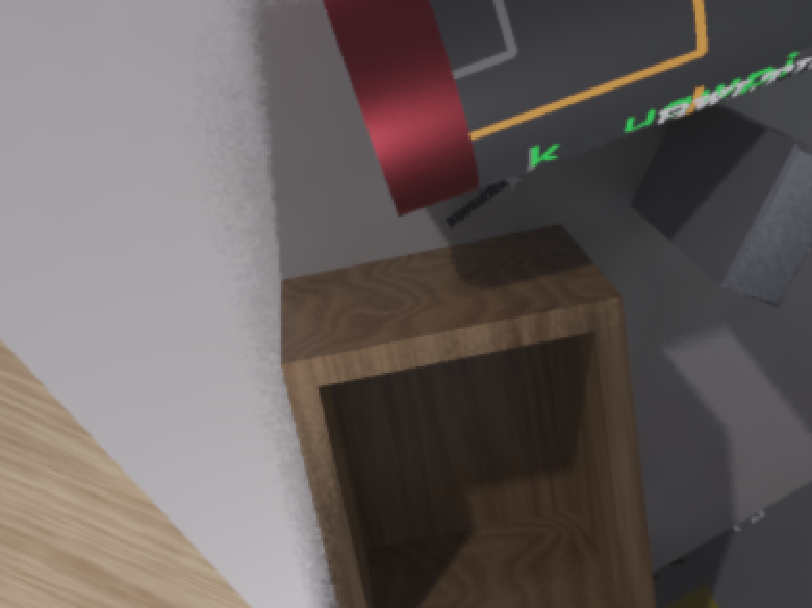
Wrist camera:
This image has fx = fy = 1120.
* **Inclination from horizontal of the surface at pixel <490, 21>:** 2°
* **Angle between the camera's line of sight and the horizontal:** 69°
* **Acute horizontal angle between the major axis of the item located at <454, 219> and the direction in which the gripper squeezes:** 37°
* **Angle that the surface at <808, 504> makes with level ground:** 90°
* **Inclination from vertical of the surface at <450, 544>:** 1°
